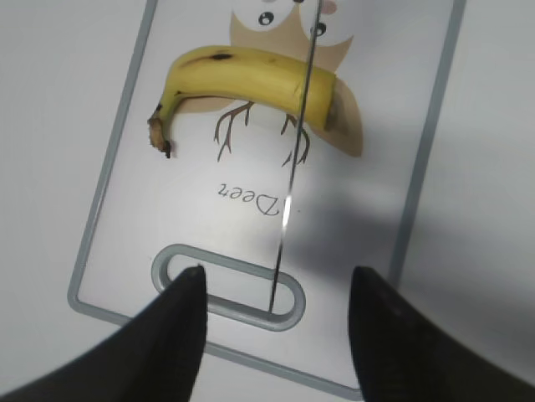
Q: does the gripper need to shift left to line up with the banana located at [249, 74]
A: yes
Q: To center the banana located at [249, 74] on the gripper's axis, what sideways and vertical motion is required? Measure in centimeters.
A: left 1.7, up 4.8
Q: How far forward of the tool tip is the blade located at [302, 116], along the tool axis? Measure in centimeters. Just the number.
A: 16.5
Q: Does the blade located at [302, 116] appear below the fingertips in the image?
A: no
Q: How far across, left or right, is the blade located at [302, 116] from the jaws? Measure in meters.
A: right 0.018
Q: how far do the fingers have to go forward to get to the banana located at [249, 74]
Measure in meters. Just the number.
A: 0.171
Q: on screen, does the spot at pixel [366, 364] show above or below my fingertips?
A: below
